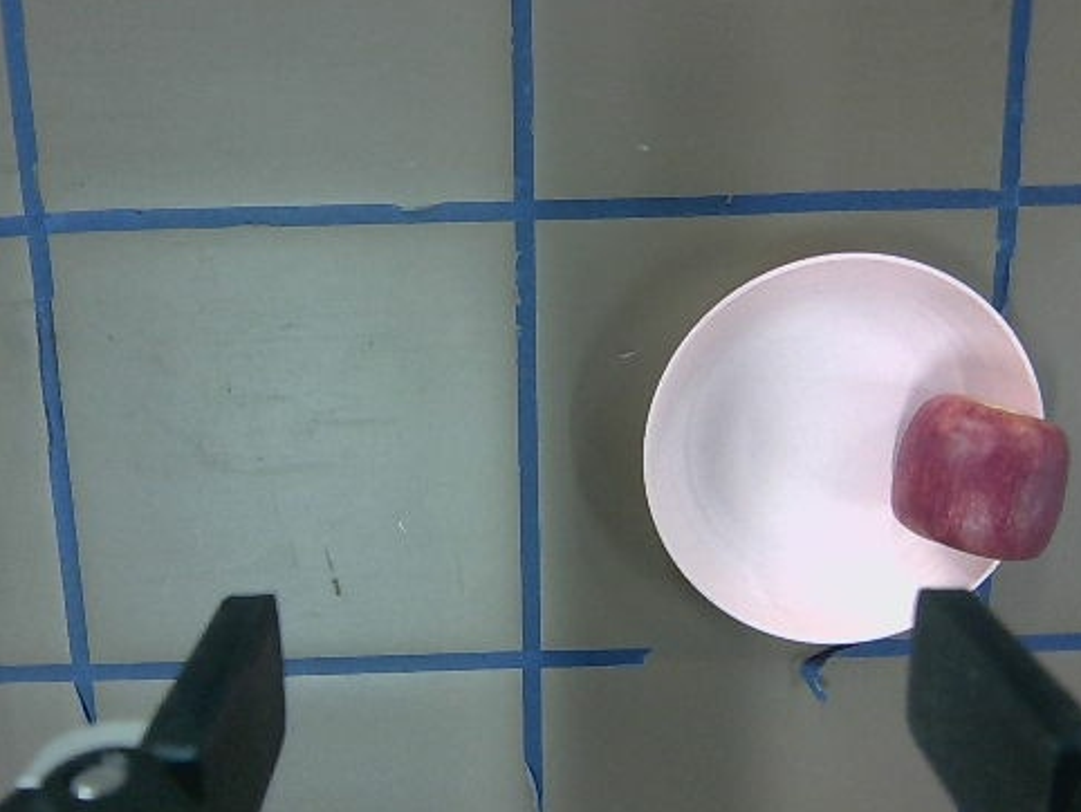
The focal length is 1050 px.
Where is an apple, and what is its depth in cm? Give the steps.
Location: (981, 469)
Edge pixels: (958, 549), (1000, 409)
Apparent size = √((1000 - 958)² + (549 - 409)²) = 146 px
Real size ≈ 6.6 cm
Depth = focal length × real size / apparent size = 1050 × 6.6 / 146 = 47.5 cm
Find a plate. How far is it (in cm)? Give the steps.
Location: (786, 400)
Edge pixels: (778, 636), (892, 256)
Apparent size = √((892 - 778)² + (636 - 256)²) = 397 px
Real size ≈ 19.9 cm
Depth = focal length × real size / apparent size = 1050 × 19.9 / 397 = 52.6 cm
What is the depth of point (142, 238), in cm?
51.6
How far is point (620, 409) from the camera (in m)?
0.537
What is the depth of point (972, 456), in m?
0.472
